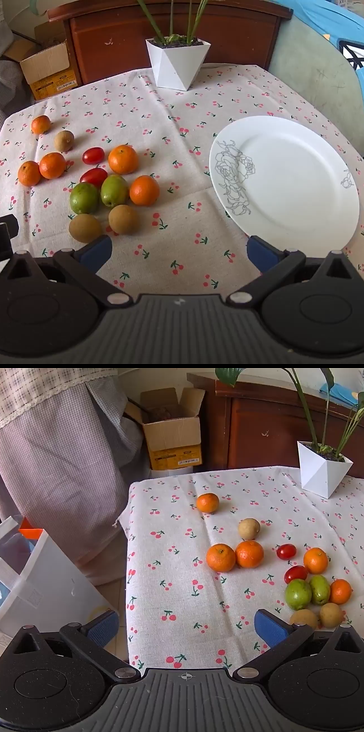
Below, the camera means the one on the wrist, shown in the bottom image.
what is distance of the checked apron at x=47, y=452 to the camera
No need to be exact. Approximately 12 inches.
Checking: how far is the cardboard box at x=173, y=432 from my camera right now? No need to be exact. Somewhere near 16 inches.
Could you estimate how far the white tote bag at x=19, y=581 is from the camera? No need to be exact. Roughly 8 inches.
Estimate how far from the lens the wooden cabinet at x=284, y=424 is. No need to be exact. Around 12 inches.
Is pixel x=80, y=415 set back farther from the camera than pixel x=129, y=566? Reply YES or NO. YES
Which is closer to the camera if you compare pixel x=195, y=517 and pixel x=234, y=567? Pixel x=234, y=567 is closer.
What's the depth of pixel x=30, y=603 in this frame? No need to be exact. Depth: 9 inches.
